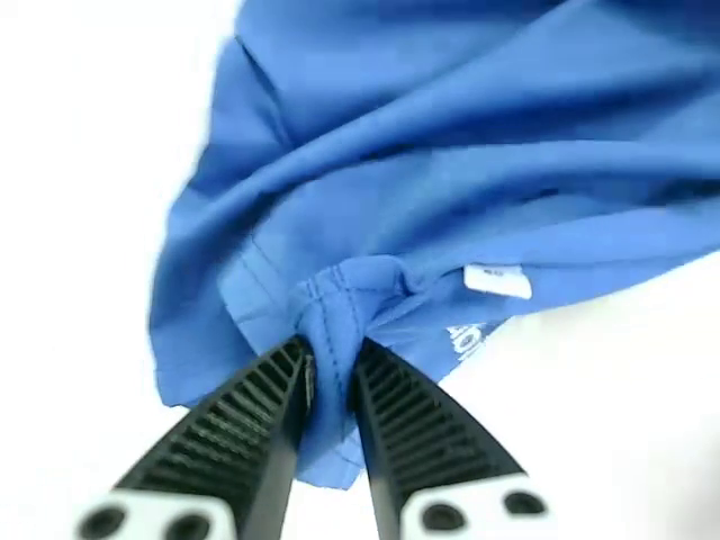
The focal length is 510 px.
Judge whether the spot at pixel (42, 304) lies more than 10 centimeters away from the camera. Yes
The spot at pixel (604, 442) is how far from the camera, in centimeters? Its depth is about 24.8 centimeters.
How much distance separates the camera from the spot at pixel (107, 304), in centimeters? Somewhere near 25.0 centimeters.
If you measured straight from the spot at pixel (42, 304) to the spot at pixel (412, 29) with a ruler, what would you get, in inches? That's roughly 8.5 inches.
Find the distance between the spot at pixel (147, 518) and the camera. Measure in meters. Somewhere near 0.071 meters.
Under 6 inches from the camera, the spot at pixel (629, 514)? No
